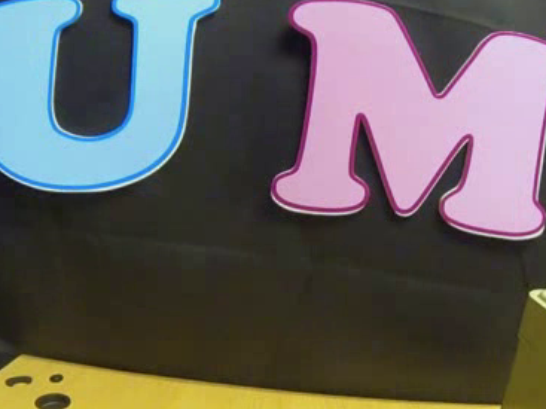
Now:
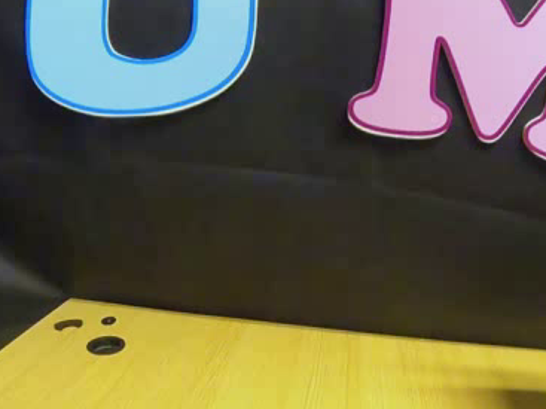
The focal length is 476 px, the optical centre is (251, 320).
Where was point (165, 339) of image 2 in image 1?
[108, 397]
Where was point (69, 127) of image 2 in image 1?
[18, 197]
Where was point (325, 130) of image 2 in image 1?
[251, 204]
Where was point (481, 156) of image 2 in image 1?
[397, 230]
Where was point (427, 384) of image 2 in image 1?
out of view
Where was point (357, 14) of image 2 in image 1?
[283, 91]
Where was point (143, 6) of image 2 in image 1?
[86, 81]
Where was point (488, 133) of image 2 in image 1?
[404, 207]
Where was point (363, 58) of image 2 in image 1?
[287, 136]
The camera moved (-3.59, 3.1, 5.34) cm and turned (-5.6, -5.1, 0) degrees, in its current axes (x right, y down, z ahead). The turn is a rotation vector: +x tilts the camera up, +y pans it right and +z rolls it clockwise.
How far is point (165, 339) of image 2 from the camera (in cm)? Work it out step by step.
In image 1: (108, 397)
Lens distortion: too large to triangulate
Estimated depth ≈ 66.9 cm
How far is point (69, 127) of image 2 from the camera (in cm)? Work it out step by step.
In image 1: (18, 197)
Lens distortion: too large to triangulate
Estimated depth ≈ 54.3 cm
